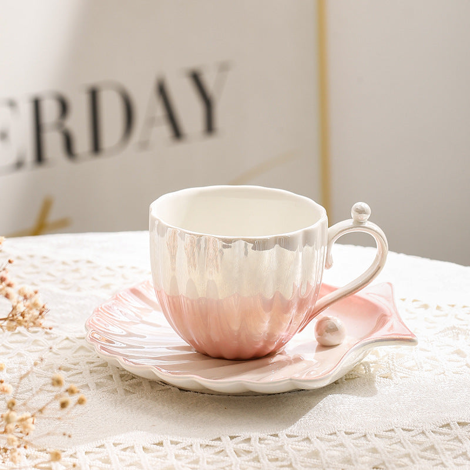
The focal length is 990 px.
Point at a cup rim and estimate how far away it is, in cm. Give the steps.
Position in the image: (239, 237)
Edges: (150, 209), (326, 216)
Apparent size = √((326 - 150)² + (216 - 209)²) = 176 px
Real size ≈ 8.7 cm
Depth = focal length × real size / apparent size = 990 × 8.7 / 176 = 48.9 cm
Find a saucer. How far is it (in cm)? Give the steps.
Position in the image: (278, 372)
Edges: (94, 346), (416, 342)
Apparent size = √((416 - 94)² + (346 - 342)²) = 322 px
Real size ≈ 16.5 cm
Depth = focal length × real size / apparent size = 990 × 16.5 / 322 = 50.7 cm
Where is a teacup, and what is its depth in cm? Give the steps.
Position in the image: (247, 265)
Edges: (153, 274), (386, 252)
Apparent size = √((386 - 153)² + (274 - 252)²) = 234 px
Real size ≈ 11.6 cm
Depth = focal length × real size / apparent size = 990 × 11.6 / 234 = 49.1 cm
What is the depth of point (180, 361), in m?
0.50
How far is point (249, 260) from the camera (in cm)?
47.3
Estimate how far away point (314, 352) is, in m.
0.51
